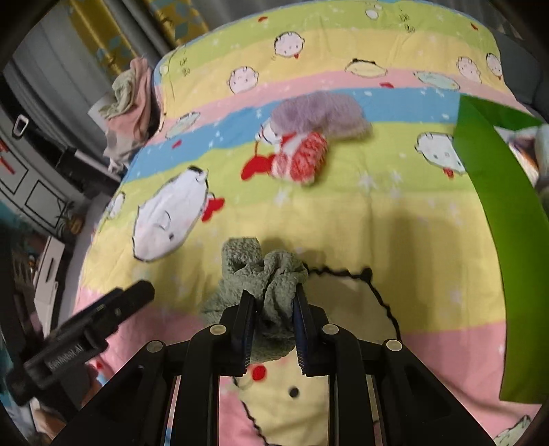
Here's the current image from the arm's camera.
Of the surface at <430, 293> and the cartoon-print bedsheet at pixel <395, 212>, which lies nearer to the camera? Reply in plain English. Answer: The surface at <430, 293> sits closer.
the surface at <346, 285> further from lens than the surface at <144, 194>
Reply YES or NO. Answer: NO
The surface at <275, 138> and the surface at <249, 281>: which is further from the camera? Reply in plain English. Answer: Probably the surface at <275, 138>.
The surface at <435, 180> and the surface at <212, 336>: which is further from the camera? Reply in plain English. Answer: the surface at <435, 180>
